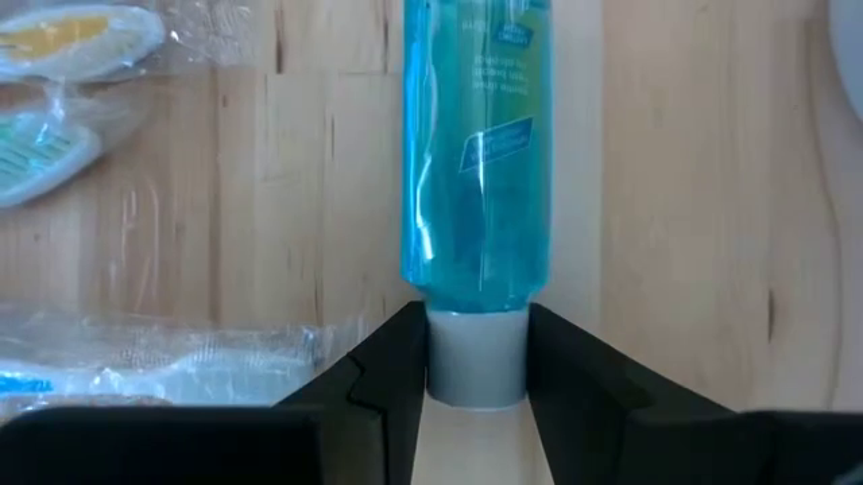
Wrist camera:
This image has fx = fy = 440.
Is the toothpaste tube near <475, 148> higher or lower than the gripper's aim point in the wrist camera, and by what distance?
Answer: up by 4.3 cm
